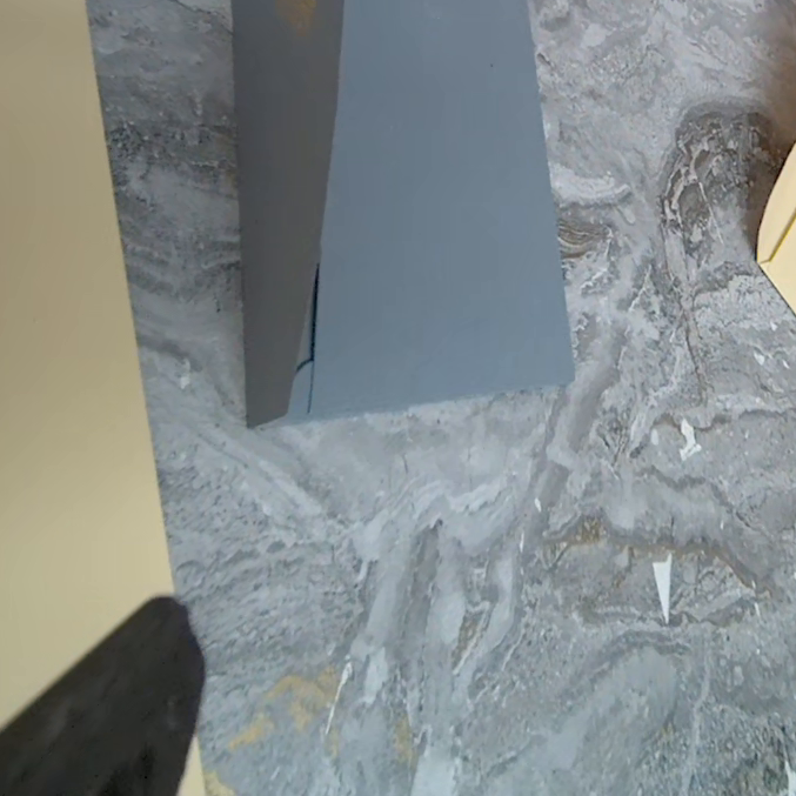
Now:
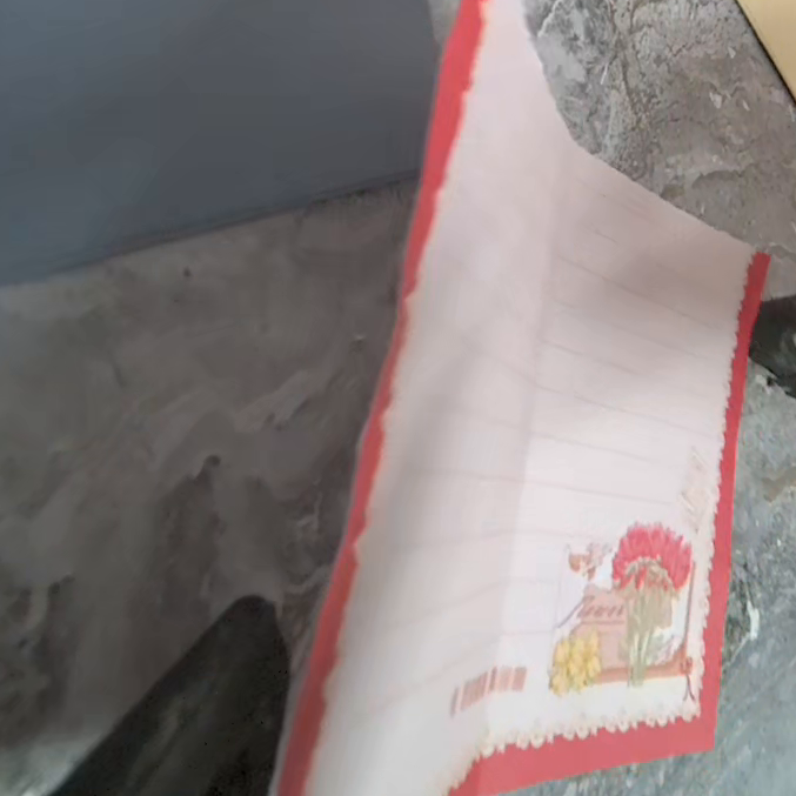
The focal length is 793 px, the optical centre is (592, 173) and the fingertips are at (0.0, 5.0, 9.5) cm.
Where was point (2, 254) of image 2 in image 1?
[373, 399]
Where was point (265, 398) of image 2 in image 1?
[466, 494]
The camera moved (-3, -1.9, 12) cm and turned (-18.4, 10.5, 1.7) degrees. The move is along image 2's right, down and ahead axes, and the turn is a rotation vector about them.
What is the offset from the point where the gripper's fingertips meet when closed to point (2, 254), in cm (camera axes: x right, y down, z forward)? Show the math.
In image 1: (373, 399)
Lens distortion: small
Corrected for the turn = (373, 399) rotated by (18.4, -10.5, -1.7) degrees = (222, 153)
Shift in x = 222 − 2 = 220 px
Pixels from centre = 222 − 592 = -370 px
Depth = (focal length × move right − pixels from centre × move ahead) / shift = (793 × (-3) − (-370) × 12) / 220 = (-2379 − (-4440)) / 220 = 2061 / 220 = 9.4 cm
Right of the camera = (x − centre x) × depth / focal length = (2 − 592) × 9.4 / 793 = -7.0 cm
Down from the camera = (y − centre y) × depth / focal length = (254 − 173) × 9.4 / 793 = 1.0 cm
Offset = (right, down, depth) − fingertips = (-7.0, 1.0, 9.4) − (0.0, 5.0, 9.5) = (-7.0, -4.0, -0.1) cm
Between the fingers? no
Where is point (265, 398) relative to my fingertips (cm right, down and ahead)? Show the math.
In image 1: (466, 494)
Lens distortion: small, but non-square pixels can throw off triangulation
Depth by eye ≈ 12.3 cm
Right of the camera ≈ -5.1 cm
Down from the camera ≈ 3.3 cm
Offset = (right, down, depth) − fingertips = (-5.1, 3.3, 12.3) − (0.0, 5.0, 9.5) = (-5.1, -1.7, 2.8) cm
Between the fingers? no
